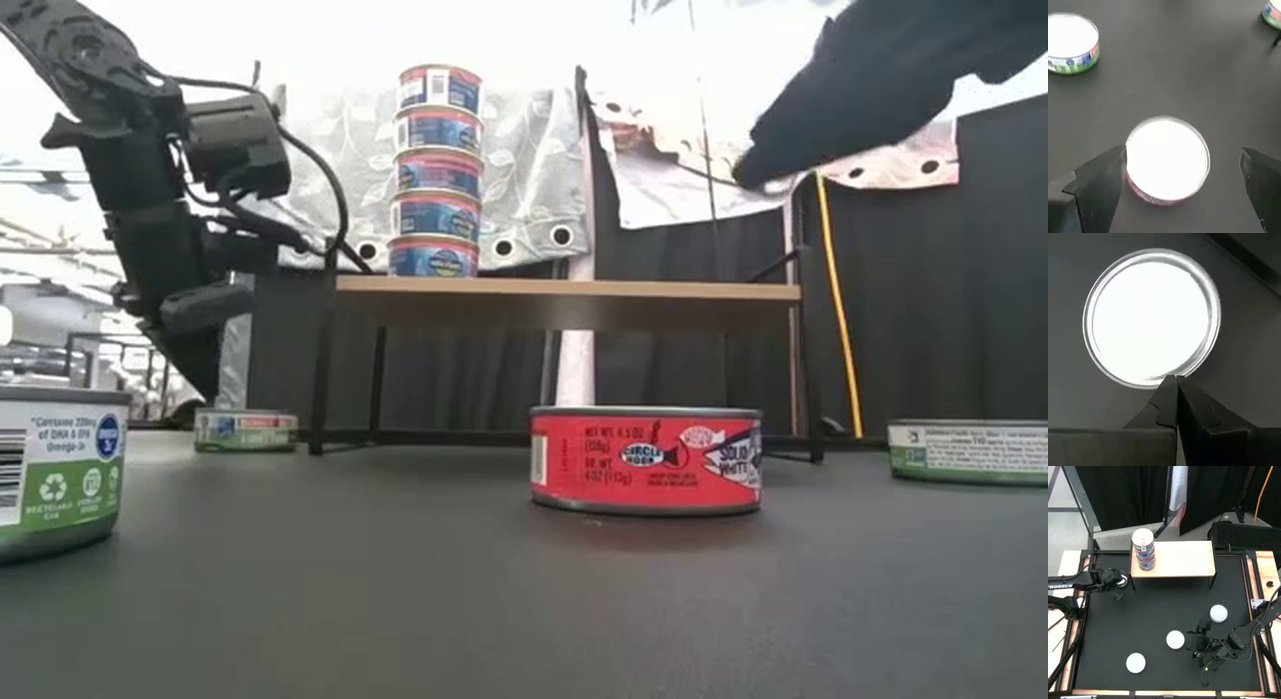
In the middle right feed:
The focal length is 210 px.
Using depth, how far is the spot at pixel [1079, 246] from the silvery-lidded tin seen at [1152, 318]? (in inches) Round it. 4 in.
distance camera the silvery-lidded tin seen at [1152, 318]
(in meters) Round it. 0.12 m.
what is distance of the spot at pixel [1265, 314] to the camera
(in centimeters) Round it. 15 cm.
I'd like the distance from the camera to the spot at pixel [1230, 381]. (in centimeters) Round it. 15 cm.
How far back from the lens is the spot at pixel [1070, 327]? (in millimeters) 170 mm.
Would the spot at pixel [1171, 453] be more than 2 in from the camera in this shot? No.
